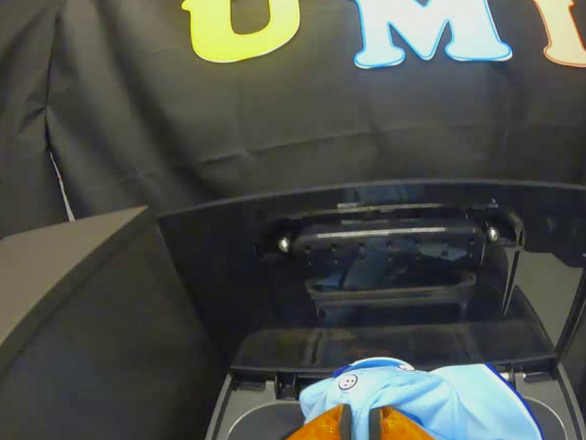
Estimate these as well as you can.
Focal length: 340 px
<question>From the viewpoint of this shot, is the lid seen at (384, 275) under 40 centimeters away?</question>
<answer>Yep</answer>
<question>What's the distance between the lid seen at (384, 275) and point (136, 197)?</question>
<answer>83.4 centimeters</answer>
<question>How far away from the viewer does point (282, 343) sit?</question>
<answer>30.6 centimeters</answer>
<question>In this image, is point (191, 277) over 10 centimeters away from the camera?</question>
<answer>Yep</answer>
